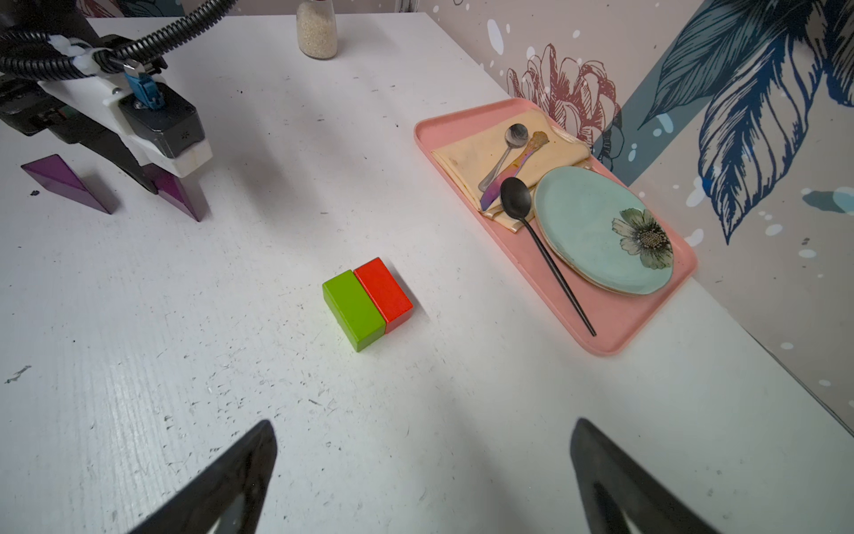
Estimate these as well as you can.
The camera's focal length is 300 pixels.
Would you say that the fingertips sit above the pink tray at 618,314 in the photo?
no
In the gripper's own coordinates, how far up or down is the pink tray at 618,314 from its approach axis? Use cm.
down by 12.0 cm
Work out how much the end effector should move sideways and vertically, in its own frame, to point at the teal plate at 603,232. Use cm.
right by 24.1 cm, then down by 5.9 cm
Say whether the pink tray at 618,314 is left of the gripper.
no
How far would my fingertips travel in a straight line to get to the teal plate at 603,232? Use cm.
40.8 cm
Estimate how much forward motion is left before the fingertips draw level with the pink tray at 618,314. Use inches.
9.1 in
